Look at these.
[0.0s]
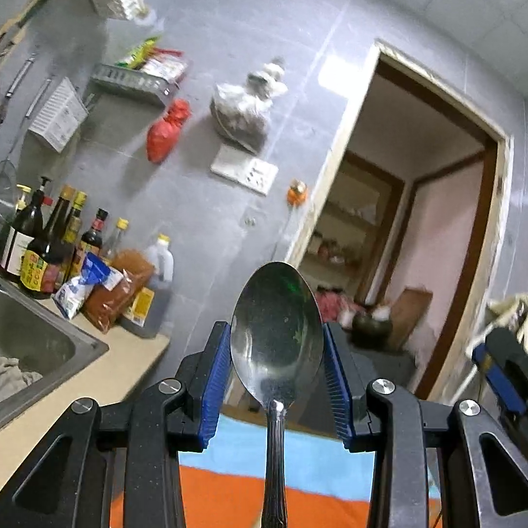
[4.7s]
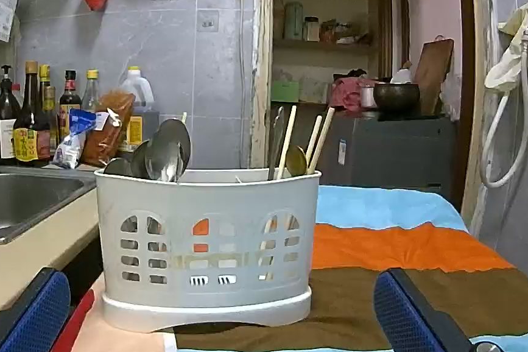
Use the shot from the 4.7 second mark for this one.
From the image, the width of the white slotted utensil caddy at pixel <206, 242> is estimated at 17.4 centimetres.
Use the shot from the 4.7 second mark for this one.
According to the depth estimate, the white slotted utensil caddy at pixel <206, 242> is 27.8 centimetres from the camera.
